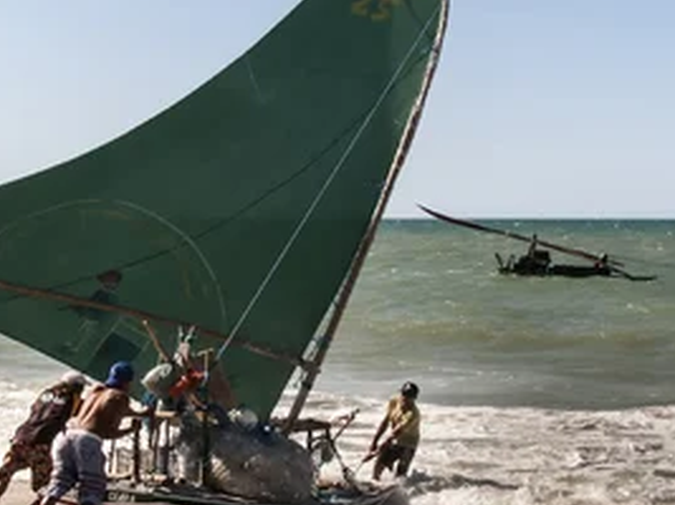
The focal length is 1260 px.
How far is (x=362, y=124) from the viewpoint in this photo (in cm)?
1192

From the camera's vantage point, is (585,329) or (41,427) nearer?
(41,427)

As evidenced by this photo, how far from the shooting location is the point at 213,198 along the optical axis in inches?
461

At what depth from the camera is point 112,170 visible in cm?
1143

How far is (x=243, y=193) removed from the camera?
1181 cm

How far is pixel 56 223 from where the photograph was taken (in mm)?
11259

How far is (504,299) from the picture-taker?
41.6m

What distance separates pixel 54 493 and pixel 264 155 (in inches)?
146

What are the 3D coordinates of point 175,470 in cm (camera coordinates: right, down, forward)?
(-141, 190, 1092)

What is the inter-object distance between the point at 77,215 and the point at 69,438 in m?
2.24

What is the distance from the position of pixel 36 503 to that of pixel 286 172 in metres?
3.76

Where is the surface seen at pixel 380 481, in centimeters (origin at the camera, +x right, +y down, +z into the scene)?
(46, 245, 1339)

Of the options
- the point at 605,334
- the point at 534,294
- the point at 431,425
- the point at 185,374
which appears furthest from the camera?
the point at 534,294

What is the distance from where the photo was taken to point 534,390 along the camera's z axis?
22429mm

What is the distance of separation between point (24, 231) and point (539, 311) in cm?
2754

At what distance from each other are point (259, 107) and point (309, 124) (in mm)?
499

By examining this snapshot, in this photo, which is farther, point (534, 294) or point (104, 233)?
point (534, 294)

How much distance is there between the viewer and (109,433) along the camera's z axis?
10209mm

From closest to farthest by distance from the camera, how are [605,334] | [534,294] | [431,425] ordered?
[431,425], [605,334], [534,294]

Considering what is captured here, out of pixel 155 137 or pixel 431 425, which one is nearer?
pixel 155 137

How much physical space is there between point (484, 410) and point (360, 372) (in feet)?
17.8

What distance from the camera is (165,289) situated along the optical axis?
38.3 ft

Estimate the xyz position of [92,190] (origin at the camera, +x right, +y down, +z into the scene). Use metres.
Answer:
(-2.18, -0.55, 11.38)
